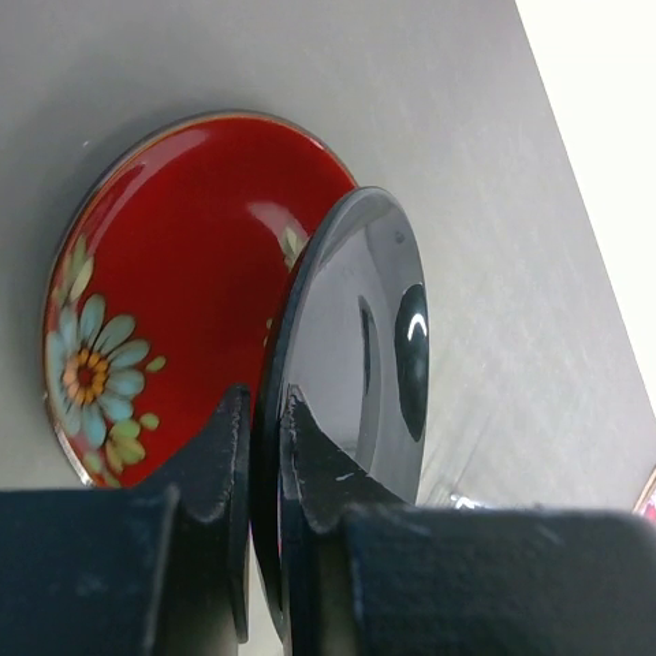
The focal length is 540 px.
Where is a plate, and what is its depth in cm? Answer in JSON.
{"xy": [187, 238], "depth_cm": 19.6}
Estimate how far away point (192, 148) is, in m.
0.182
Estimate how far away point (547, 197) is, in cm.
38.3
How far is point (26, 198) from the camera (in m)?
0.164
